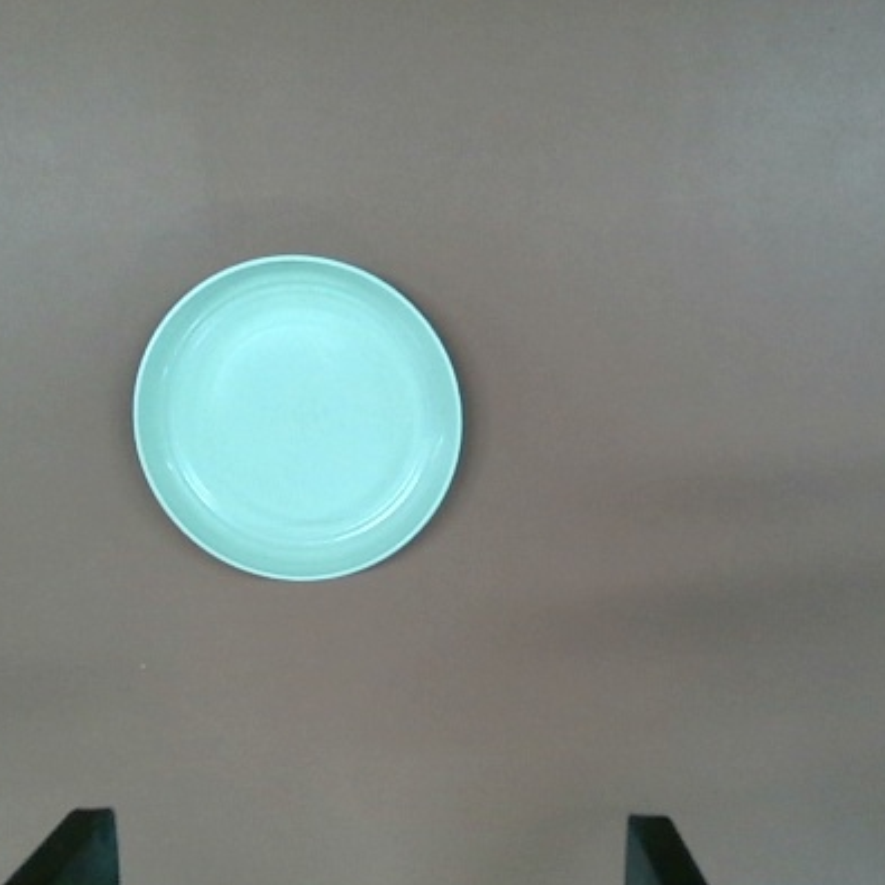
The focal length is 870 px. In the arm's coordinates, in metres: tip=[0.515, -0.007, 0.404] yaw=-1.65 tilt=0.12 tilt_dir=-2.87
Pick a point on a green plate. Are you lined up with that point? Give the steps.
Green plate: pixel (300, 416)
Spot straight below the gripper: (388, 473)
Gap right in the picture ≈ -0.055 m
Gap up in the picture ≈ 0.037 m
Picture right, in the arm's axes = (cos(yaw), sin(yaw)) = (cos(-1.65), sin(-1.65)) = (-0.079, -0.997)
Picture up, in the arm's axes = (-sin(yaw), cos(yaw)) = (0.997, -0.079)
Move = gap right × picture right + gap up × picture up = -0.055 × (-0.079, -0.997) + 0.037 × (0.997, -0.079) = (0.041, 0.052) m
Target = tip + move = (0.515, -0.007) + (0.041, 0.052) = (0.556, 0.045) m
Length of the move = √(0.041² + 0.052²) = 0.066 m
Lined up (within 0.02 m)? 0.066 ≥ 0.02, so no
